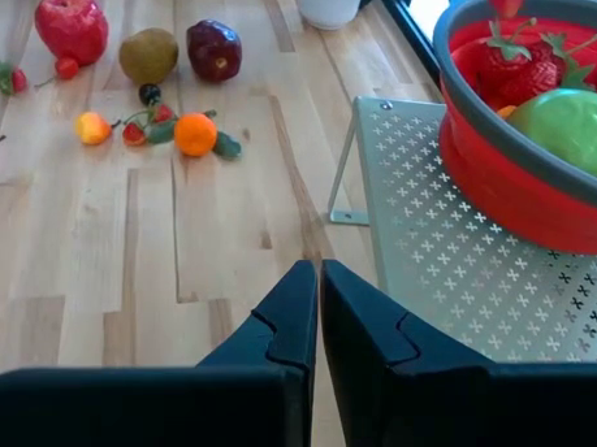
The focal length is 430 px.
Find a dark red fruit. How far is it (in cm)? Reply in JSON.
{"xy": [215, 46], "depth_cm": 48.6}
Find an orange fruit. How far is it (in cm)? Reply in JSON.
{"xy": [194, 130], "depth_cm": 42.5}
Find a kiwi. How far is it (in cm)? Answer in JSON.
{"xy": [148, 52], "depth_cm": 47.7}
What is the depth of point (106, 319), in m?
0.332
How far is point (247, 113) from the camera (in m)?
0.499
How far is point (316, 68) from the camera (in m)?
0.573
